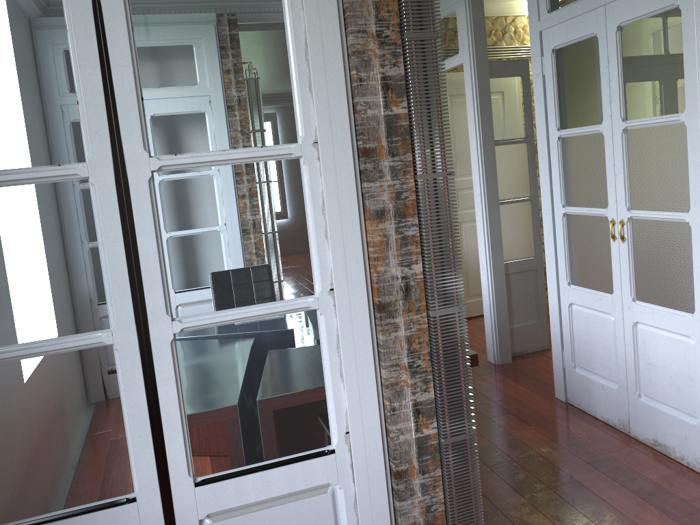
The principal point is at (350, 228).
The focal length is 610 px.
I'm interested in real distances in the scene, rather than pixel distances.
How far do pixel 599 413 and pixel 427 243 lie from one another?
221cm

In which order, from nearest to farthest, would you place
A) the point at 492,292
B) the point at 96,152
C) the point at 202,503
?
1. the point at 96,152
2. the point at 202,503
3. the point at 492,292

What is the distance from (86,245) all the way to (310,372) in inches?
27.4

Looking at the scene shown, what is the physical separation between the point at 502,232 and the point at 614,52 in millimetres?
1787

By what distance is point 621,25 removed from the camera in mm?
2855

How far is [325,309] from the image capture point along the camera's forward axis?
1721mm

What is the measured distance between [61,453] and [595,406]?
283 cm

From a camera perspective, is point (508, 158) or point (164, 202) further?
point (508, 158)

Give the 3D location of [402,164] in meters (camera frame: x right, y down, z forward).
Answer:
(0.15, -0.18, 1.74)

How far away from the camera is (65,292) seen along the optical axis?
1.53 meters

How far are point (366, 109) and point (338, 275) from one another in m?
0.47

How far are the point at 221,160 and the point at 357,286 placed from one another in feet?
1.70

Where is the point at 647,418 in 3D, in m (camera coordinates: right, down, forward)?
(1.48, 0.94, 3.01)

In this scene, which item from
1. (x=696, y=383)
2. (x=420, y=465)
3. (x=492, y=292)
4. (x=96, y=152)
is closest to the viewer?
(x=96, y=152)

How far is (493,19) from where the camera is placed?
562 cm

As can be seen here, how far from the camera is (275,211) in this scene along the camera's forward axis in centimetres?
168

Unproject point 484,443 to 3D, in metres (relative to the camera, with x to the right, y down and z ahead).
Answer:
(0.72, 1.15, 3.23)

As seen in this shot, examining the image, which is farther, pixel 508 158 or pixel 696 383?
pixel 508 158

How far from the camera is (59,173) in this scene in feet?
4.91

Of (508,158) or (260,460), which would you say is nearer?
(260,460)

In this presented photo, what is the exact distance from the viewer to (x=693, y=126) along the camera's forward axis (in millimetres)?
2528

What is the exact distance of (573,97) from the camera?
3250mm

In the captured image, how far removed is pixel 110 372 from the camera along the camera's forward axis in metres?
1.58
